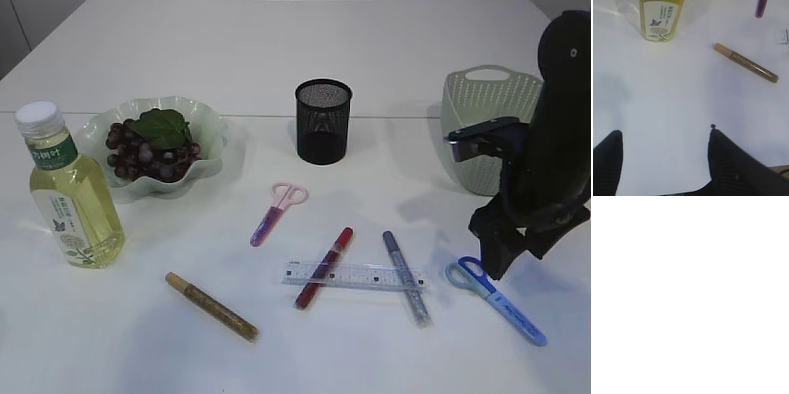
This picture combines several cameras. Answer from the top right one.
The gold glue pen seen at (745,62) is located 297 millimeters from the end effector's fingertips.
